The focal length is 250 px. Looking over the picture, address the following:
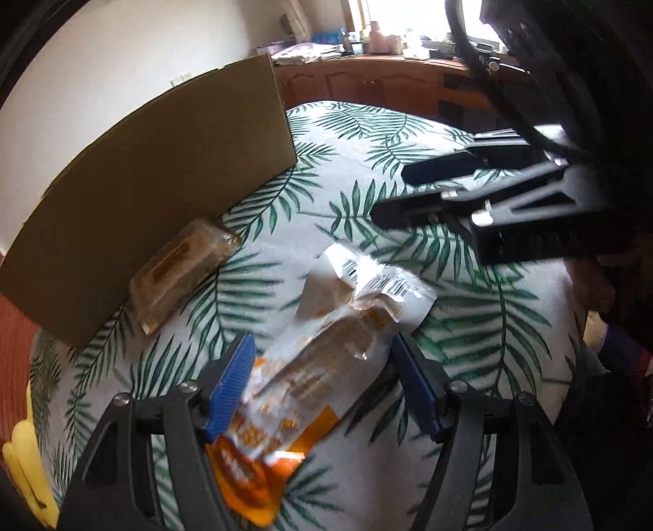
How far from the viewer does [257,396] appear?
104mm

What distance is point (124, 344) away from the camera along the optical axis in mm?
149

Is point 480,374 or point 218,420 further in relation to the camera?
point 480,374

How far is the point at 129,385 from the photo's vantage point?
12.8cm

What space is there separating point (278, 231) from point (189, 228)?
7.7 centimetres

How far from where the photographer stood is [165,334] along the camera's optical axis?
0.150 m

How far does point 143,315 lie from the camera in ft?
0.458

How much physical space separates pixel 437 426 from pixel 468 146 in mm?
157

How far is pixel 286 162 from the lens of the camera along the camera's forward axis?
0.235 meters

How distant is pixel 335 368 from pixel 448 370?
0.191 feet

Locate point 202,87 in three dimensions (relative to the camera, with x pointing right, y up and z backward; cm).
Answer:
(-9.0, 13.5, -13.1)

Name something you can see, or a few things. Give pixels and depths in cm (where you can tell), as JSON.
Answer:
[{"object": "clear-wrapped brown cake", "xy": [180, 272]}, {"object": "palm-leaf sheet", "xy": [469, 327], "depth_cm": 11.9}, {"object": "cardboard box", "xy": [163, 180], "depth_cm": 15.4}, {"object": "orange-and-white snack packet", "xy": [310, 368], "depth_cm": 11.0}]

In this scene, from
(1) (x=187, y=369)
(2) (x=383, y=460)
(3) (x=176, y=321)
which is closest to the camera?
(2) (x=383, y=460)

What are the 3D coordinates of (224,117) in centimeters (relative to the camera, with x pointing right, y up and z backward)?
(-8.0, 12.2, -16.1)

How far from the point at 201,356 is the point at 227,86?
0.196 meters

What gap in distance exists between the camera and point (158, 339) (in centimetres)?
14.8

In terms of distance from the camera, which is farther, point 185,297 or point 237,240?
point 237,240

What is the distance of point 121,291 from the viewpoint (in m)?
0.168
